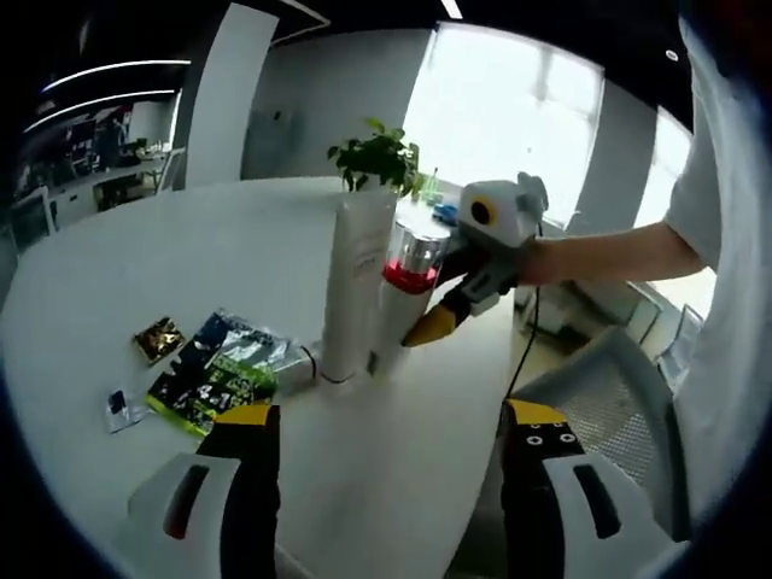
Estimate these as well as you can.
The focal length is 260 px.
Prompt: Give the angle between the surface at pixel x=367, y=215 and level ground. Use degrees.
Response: 81 degrees

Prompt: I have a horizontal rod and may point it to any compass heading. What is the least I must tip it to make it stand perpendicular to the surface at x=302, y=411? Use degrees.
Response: 90 degrees

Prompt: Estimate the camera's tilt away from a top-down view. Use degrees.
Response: 61 degrees

